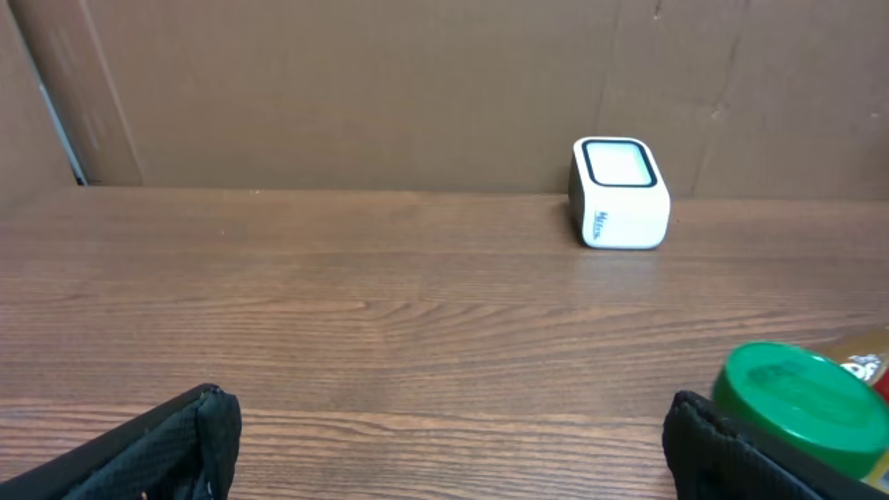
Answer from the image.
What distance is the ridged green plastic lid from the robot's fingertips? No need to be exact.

204 mm.

